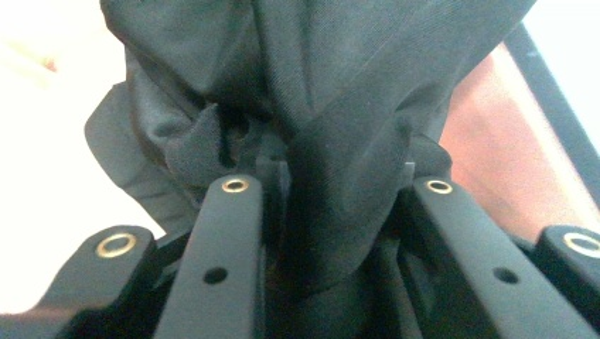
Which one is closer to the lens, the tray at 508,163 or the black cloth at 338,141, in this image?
The black cloth.
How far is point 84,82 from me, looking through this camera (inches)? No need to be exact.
6 in.
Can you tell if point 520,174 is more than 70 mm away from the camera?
Yes.
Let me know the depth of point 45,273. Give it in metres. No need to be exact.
0.15 m.
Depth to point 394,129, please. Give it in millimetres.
81 mm.
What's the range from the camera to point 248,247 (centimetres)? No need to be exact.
6 cm.
